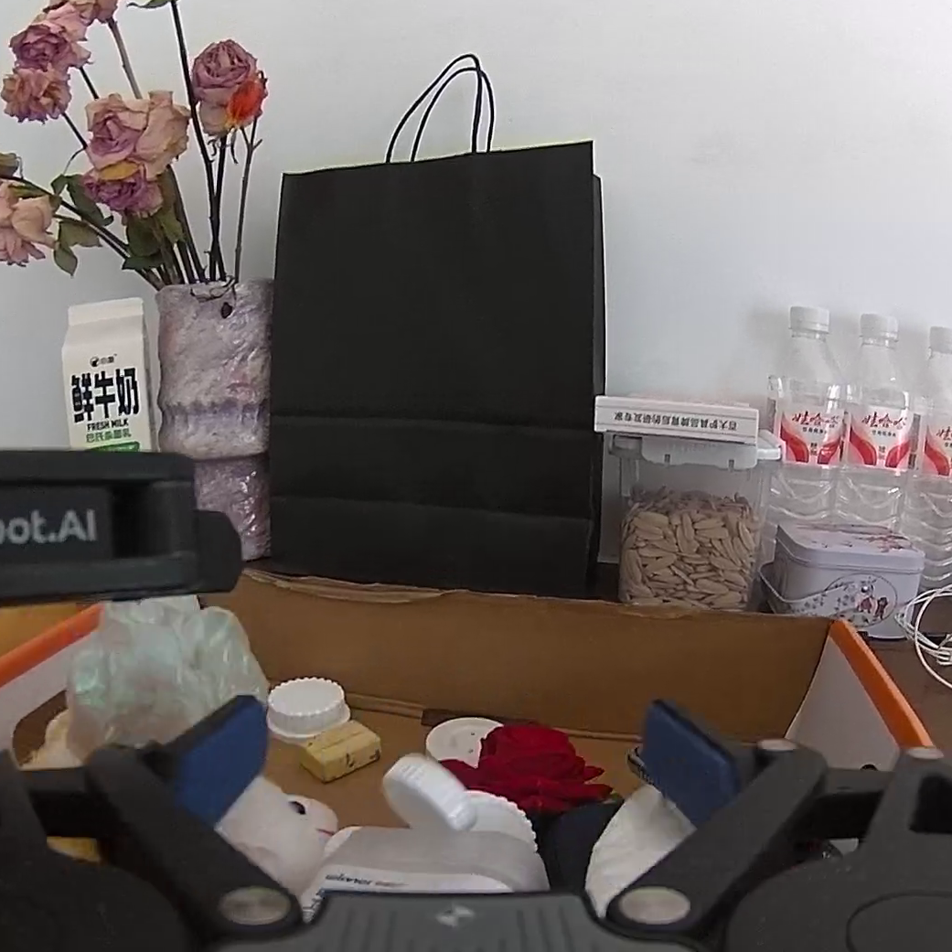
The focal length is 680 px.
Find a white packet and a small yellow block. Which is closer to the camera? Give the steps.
White packet: pixel (437, 865), depth ≈ 16.0 cm
Small yellow block: pixel (341, 749), depth ≈ 28.5 cm
Comparison: 16.0 < 28.5
Closer to the camera: white packet
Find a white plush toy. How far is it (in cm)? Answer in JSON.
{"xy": [292, 823], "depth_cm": 19.4}
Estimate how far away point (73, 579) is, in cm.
7.7
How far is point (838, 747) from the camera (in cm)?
23.1
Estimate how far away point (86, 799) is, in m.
0.075
